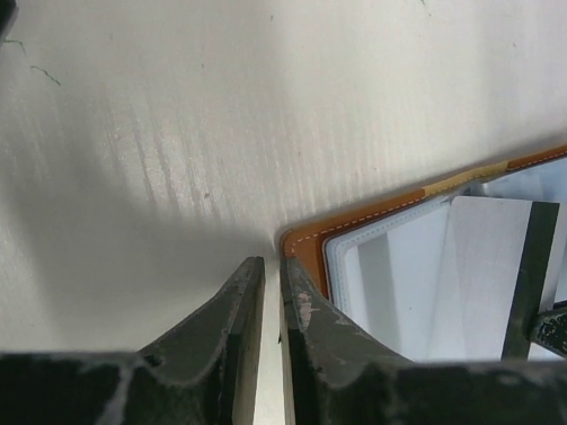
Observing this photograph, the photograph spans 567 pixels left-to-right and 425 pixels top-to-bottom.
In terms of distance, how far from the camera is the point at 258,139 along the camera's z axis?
0.461ft

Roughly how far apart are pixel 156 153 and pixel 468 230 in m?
0.119

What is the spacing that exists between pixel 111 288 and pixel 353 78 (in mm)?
95

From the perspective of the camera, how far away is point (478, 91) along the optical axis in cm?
17.8

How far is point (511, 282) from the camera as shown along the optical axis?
197 millimetres

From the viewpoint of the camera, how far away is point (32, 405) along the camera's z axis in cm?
3.1

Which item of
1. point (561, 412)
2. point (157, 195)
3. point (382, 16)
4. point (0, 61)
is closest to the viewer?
point (561, 412)

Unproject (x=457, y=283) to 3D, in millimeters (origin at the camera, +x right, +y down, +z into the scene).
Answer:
(66, 27, 187)

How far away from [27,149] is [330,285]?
0.098m

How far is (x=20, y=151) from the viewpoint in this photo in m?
0.112

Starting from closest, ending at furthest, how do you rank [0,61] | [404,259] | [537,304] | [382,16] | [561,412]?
[561,412] < [0,61] < [382,16] < [404,259] < [537,304]

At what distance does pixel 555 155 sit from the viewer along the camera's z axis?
20.2cm

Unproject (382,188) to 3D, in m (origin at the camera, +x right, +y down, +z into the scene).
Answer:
(0.033, -0.008, 0.165)

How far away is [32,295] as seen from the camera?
119mm

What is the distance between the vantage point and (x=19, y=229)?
115 mm

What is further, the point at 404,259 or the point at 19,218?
the point at 404,259

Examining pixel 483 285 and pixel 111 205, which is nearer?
pixel 111 205

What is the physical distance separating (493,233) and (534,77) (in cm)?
6.4

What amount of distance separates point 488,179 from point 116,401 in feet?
0.589

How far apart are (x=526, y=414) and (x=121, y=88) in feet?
0.375

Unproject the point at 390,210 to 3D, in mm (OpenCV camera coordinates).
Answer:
(36, -1, 167)

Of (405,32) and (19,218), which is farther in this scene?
(405,32)

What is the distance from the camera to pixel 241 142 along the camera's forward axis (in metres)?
0.138
